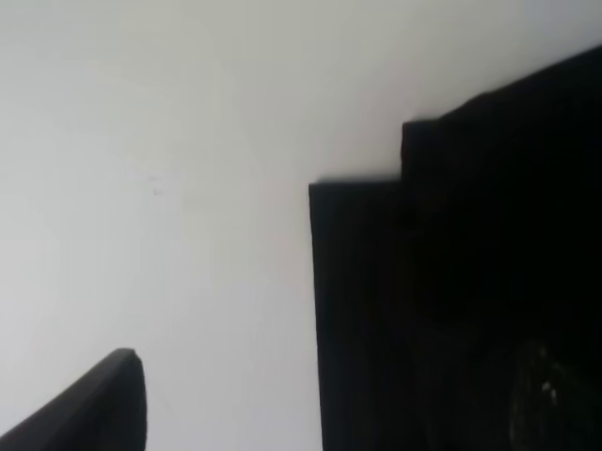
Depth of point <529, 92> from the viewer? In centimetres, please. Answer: approximately 17.4 centimetres
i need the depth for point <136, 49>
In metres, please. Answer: approximately 0.176 metres
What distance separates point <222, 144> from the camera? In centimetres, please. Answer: approximately 18.4 centimetres
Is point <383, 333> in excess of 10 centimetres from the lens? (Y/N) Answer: Y
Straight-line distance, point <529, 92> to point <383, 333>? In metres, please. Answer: approximately 0.090 metres
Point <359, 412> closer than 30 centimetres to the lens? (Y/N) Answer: Y
